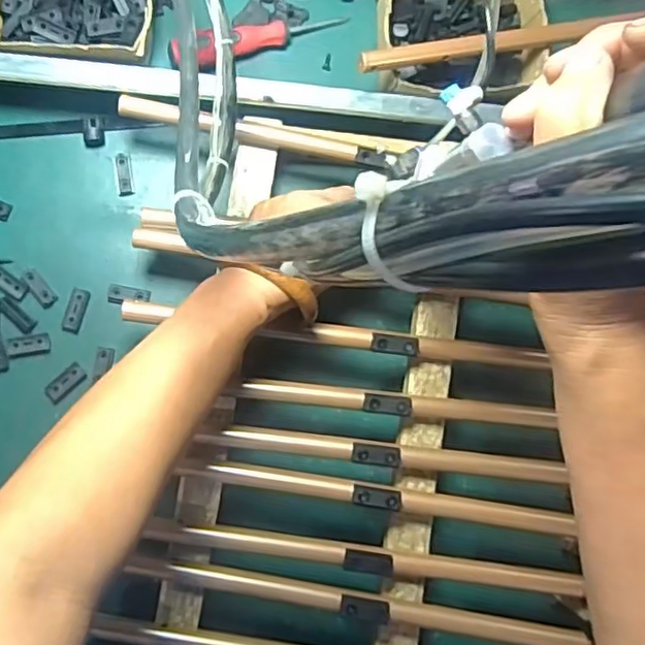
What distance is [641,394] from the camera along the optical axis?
27.9 cm

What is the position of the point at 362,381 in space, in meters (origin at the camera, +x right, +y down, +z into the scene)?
(0.032, 0.049, 0.575)

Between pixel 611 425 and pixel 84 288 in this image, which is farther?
pixel 84 288

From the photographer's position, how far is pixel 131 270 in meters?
0.543

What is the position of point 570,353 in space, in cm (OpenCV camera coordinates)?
(10.0, 1.1, 28.2)

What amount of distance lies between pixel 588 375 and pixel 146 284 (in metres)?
0.377

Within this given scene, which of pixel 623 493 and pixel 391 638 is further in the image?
pixel 391 638

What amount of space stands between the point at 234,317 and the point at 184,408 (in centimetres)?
6.8

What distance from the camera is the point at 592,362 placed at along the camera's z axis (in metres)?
0.279

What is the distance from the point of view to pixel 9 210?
53.5cm

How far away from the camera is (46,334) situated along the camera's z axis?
53.4cm

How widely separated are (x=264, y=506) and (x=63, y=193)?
0.320 m

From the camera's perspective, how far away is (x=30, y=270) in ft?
1.747

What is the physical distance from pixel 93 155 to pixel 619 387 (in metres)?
0.450

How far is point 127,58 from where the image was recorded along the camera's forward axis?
50.4 centimetres

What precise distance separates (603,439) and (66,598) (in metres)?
0.250

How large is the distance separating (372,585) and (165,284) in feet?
0.967

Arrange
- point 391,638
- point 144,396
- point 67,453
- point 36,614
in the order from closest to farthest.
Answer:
1. point 36,614
2. point 67,453
3. point 144,396
4. point 391,638

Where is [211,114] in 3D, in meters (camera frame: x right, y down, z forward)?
(-0.076, -0.142, 0.422)

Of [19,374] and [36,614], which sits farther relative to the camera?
[19,374]

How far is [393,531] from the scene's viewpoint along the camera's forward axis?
1.720 feet

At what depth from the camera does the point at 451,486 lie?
1.909 feet

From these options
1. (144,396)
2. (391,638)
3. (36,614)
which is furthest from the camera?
(391,638)
